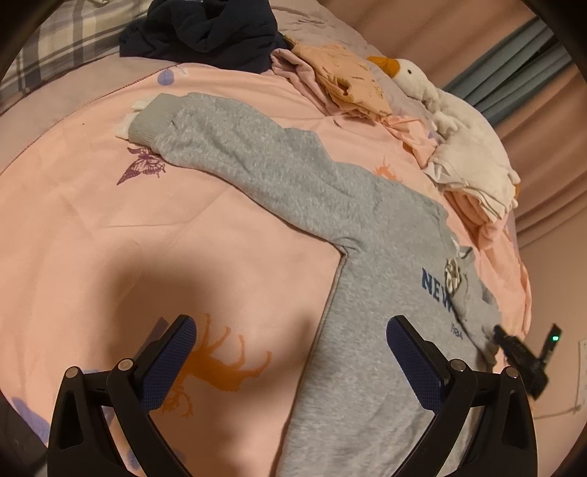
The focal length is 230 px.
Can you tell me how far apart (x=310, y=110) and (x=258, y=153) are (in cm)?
16.4

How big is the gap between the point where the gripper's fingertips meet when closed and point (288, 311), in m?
0.044

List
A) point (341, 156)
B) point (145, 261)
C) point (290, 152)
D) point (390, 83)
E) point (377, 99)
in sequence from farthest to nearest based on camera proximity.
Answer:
point (390, 83)
point (377, 99)
point (341, 156)
point (290, 152)
point (145, 261)

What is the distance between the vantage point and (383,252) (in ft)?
0.797

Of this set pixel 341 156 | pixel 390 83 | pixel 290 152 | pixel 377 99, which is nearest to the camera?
pixel 290 152

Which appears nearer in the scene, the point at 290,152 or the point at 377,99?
the point at 290,152

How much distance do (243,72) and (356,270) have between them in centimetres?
33.9

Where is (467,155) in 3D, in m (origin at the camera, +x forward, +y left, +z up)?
(0.400, -0.439, 0.240)

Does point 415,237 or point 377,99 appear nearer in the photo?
point 415,237

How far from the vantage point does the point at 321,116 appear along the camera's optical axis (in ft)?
0.999

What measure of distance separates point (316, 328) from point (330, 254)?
0.242ft

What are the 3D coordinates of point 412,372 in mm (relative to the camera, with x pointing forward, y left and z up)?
(76, -51, -51)

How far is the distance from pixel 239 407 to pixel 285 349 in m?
0.056

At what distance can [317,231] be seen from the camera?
8.07 inches

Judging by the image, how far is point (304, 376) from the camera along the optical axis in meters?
0.154

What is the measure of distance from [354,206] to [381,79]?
466 mm

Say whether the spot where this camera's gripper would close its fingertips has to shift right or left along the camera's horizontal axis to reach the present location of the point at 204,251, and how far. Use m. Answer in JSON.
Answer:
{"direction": "left", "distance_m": 0.065}

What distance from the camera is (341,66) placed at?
0.306 metres

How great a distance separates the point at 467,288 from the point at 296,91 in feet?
1.559

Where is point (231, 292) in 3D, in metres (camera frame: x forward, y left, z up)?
(0.157, 0.044, -0.029)

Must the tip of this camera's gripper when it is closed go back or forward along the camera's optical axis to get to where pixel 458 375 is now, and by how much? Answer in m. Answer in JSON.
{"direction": "back", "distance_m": 0.076}

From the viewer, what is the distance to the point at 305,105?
30.2cm

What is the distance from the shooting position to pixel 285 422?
13.3cm

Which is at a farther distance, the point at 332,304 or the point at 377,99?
the point at 377,99

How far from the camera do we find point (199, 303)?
0.468ft

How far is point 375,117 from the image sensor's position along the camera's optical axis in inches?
14.90

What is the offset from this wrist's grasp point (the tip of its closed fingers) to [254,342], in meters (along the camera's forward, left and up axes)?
(0.020, 0.027, -0.030)
